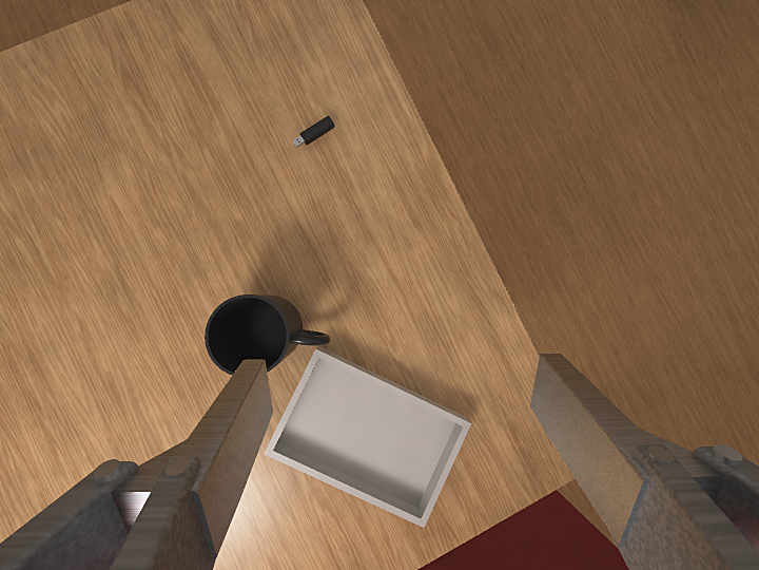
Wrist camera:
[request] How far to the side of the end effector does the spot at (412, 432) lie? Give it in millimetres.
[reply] 36 millimetres right
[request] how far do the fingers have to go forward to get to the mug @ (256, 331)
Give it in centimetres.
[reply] 25.1 centimetres
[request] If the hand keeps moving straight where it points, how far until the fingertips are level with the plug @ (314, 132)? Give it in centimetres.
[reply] 34.1 centimetres
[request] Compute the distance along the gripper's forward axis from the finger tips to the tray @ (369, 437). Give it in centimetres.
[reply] 20.7 centimetres
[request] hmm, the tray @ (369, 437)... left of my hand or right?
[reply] Left
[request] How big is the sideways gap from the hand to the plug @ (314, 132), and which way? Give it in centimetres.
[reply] 7.8 centimetres left
